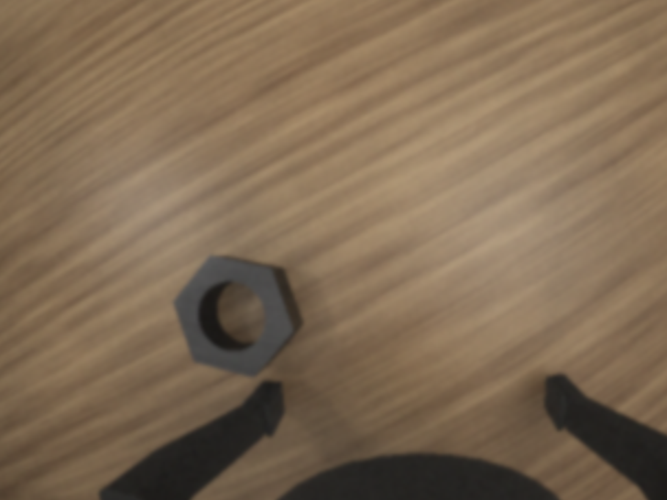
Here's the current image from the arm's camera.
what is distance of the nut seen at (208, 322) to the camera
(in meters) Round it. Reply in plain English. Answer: In this image, the depth of the nut seen at (208, 322) is roughly 0.18 m.
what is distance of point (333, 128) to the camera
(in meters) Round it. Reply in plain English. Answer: In this image, the depth of point (333, 128) is roughly 0.19 m.
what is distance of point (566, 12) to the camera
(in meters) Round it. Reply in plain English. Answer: In this image, the depth of point (566, 12) is roughly 0.18 m.
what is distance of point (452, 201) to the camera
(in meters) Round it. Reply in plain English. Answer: In this image, the depth of point (452, 201) is roughly 0.18 m.
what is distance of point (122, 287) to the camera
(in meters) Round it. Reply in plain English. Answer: In this image, the depth of point (122, 287) is roughly 0.20 m.
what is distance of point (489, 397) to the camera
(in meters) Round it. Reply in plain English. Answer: In this image, the depth of point (489, 397) is roughly 0.18 m.
